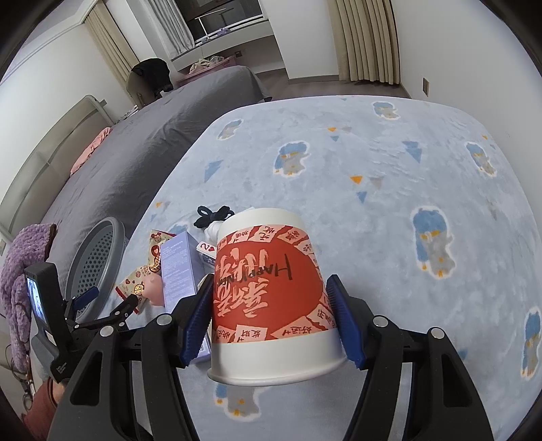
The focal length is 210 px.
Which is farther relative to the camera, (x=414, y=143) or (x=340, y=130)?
(x=340, y=130)

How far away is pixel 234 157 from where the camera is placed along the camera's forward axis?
353 mm

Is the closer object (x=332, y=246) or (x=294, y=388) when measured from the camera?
(x=294, y=388)

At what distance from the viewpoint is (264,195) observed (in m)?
0.28

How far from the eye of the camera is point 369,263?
0.613 feet

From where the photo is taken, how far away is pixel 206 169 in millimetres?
360

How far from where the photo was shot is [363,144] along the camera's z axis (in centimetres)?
28.0

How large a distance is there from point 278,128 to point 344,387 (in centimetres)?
41.0

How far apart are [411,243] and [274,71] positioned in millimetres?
2735

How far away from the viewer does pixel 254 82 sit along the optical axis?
0.96m

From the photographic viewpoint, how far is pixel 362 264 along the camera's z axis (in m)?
0.19

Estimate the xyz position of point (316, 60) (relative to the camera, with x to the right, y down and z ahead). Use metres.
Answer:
(0.398, -1.538, 1.370)

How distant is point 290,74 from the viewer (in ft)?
5.21

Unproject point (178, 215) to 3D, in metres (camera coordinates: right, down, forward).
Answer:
(-0.151, -0.026, 0.312)

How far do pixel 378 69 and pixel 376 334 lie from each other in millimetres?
1925

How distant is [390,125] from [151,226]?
45.8 centimetres

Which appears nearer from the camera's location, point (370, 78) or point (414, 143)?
point (414, 143)
